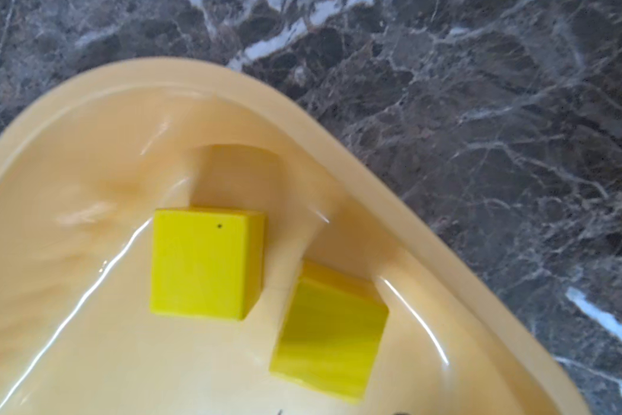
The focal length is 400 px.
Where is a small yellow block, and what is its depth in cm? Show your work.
Pixel: (206, 240)
Endpoints: (204, 316), (210, 208)
Apparent span = sqrt((210 - 204)^2 + (316 - 208)^2) = 108 px
Real span ≈ 3.0 cm
Distance from the camera = focal length * real span / apparent span = 400 * 3.0 / 108 = 11.1 cm
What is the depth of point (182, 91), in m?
0.084
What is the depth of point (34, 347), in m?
0.154
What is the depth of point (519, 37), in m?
0.142
